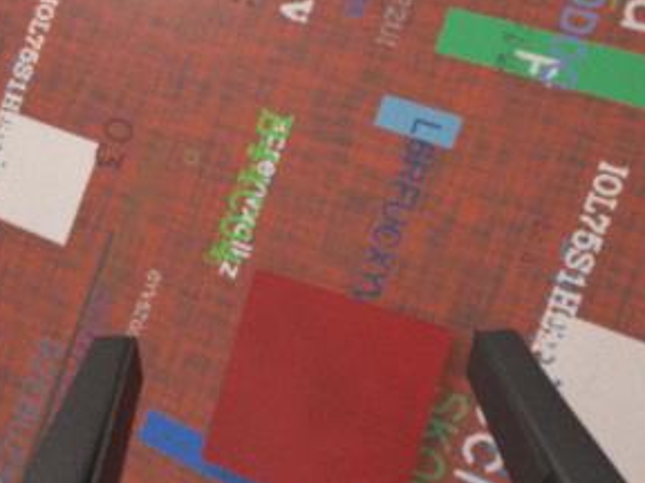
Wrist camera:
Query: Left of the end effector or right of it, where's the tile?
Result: right
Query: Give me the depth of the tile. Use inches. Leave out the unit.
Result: 9.6
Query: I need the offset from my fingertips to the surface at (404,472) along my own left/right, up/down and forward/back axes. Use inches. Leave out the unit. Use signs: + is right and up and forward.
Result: (1.9, -4.5, 1.9)
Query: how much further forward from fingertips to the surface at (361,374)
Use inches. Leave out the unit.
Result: 2.9
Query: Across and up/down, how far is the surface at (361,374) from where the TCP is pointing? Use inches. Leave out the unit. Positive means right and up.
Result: (1.2, -3.3)
